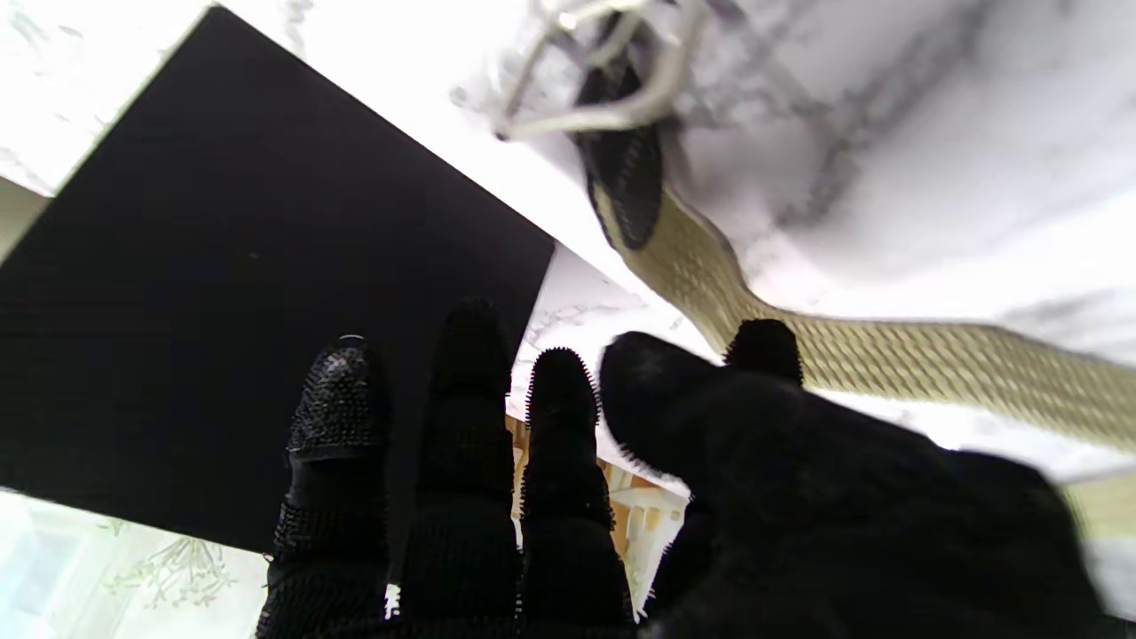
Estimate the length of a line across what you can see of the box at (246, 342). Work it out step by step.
Real size ≈ 14.2 cm
Edges: (125, 518), (396, 128)
Size in pixels = √((396 − 125)² + (518 − 128)²) = 475 px
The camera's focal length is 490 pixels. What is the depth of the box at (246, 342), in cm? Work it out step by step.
Distance = focal length × real size ÷ size in pixels = 490 × 14.2 ÷ 475 = 14.6 cm
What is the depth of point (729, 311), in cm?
18.5
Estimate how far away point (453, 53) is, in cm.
14.1
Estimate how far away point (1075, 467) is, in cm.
26.3
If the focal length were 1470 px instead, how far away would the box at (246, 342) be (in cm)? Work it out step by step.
Distance = focal length × real size ÷ size in pixels = 1470 × 14.2 ÷ 475 = 43.9 cm
